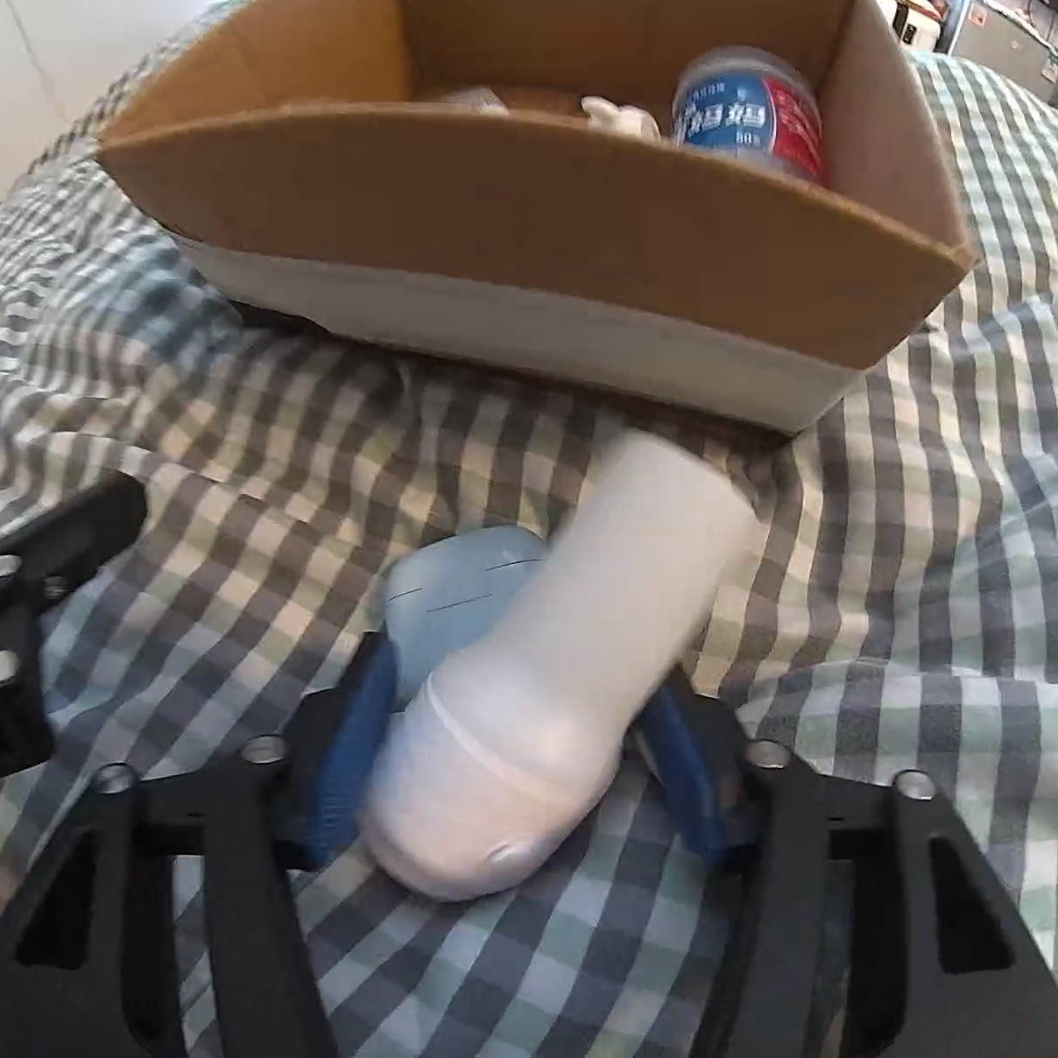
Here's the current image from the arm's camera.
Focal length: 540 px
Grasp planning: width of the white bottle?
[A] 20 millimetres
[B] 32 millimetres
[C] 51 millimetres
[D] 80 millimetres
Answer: [B]
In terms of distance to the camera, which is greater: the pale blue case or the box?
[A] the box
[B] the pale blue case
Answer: [B]
